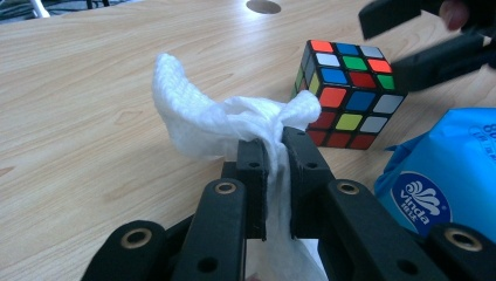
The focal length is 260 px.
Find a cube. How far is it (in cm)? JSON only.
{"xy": [345, 73], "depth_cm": 16.0}
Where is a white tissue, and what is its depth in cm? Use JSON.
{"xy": [207, 124], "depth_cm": 10.9}
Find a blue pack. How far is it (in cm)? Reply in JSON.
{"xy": [434, 187], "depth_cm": 11.7}
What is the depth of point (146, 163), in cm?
16.7
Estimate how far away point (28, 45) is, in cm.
23.8
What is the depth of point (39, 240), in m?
0.130
